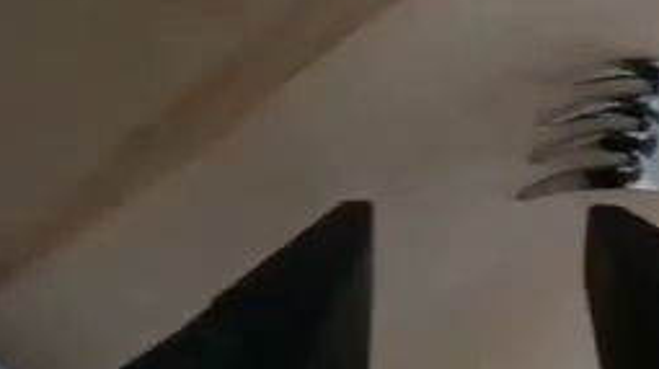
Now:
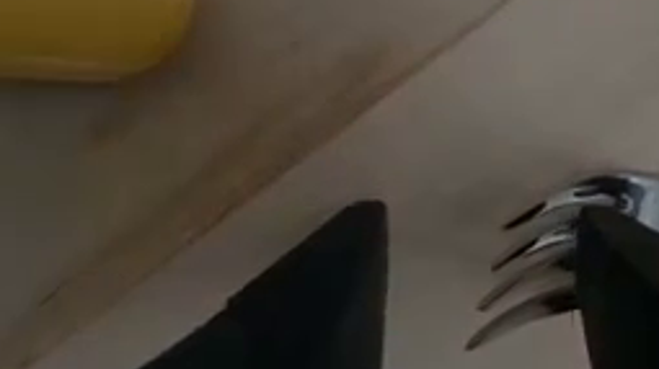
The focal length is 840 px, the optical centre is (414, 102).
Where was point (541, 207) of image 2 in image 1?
[584, 79]
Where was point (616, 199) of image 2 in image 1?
[650, 84]
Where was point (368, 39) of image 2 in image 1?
out of view
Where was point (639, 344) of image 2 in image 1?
on the gripper
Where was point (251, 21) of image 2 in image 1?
out of view
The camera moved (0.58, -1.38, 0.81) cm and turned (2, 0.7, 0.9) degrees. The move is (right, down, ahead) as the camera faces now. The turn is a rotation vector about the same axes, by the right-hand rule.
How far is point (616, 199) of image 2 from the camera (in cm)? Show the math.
Same point in image 1: (650, 84)
Lens distortion: small
Without the rotation = (650, 84) rotated by (-2, -0.7, -0.9) degrees = (639, 110)
Disparity in y = 110 − 199 = -89 px
Pixels from centre = 110 − 102 = 8 px
Depth = (focal length × move down − pixels from centre × move ahead) ÷ disparity = (840 × (-1.38) − 8 × 0.81) ÷ (-89) = (-1159.2 − 6.48) ÷ (-89) = -1165.68 ÷ (-89) = 13.1 cm
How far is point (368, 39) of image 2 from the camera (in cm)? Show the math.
Same point in image 1: out of view, so can't triangulate
Depth ≈ 11.0 cm
